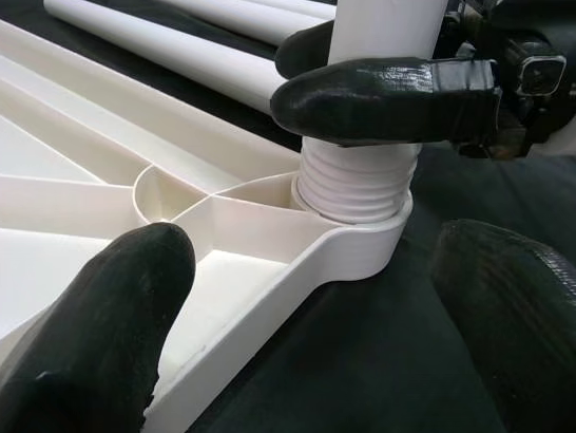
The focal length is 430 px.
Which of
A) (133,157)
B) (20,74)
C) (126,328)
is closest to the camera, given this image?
(126,328)

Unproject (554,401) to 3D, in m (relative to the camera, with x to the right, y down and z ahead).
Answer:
(0.039, 0.027, 0.064)

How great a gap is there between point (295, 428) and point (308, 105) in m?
0.116

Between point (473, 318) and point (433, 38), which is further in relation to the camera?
point (433, 38)

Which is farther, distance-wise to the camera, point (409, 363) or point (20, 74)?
point (20, 74)

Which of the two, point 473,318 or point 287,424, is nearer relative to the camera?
point 473,318

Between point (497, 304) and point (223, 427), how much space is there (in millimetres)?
117

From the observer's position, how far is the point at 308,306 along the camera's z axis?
7.79 inches

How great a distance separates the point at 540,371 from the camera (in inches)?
2.60

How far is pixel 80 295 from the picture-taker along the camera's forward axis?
0.065 m

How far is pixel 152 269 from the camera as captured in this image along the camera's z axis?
0.252 ft

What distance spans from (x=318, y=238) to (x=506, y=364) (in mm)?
112

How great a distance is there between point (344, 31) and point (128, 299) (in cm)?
10.8

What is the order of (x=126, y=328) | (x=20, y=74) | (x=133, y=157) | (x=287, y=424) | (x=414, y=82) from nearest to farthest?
(x=126, y=328)
(x=414, y=82)
(x=287, y=424)
(x=133, y=157)
(x=20, y=74)

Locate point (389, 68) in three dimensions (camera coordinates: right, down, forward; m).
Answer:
(0.027, -0.040, 0.116)

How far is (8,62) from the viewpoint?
327 millimetres

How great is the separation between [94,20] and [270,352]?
33.8 centimetres

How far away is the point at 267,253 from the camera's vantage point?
193 mm

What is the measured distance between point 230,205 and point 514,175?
20.7 cm

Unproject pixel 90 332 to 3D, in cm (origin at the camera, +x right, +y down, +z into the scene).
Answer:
(-2.8, 1.6, 6.0)

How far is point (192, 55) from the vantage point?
29.7 centimetres

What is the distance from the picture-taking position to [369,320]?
0.197 metres

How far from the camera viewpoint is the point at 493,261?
0.251 feet
